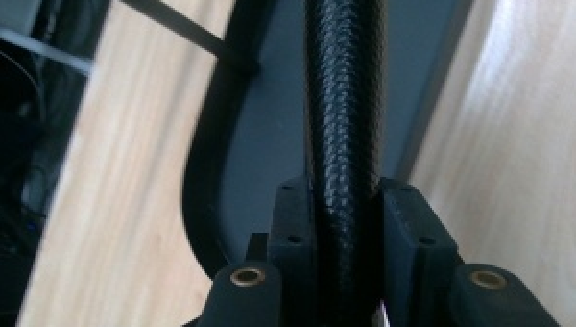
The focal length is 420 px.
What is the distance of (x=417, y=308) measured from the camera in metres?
0.076

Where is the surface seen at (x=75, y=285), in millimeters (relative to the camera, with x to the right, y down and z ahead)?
(-206, 119, 404)

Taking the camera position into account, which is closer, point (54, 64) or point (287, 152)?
point (287, 152)

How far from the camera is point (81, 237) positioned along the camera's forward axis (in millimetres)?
411

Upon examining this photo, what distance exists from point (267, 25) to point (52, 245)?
1.053 ft

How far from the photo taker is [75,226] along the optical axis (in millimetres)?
419

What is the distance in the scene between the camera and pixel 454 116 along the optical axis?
0.234m

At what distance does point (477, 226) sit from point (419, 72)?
96mm

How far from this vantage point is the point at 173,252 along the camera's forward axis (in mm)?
339

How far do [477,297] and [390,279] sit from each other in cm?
2.4

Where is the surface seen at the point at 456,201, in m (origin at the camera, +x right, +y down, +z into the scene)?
(0.093, 0.021, 0.226)

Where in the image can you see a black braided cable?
(338, 102)

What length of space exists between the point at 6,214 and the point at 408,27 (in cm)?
160.3

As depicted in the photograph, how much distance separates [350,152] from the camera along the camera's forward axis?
0.097 metres

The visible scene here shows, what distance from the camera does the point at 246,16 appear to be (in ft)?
1.003

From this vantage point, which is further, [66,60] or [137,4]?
[66,60]

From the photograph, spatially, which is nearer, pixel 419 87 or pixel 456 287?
pixel 456 287

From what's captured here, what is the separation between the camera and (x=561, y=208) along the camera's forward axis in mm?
198
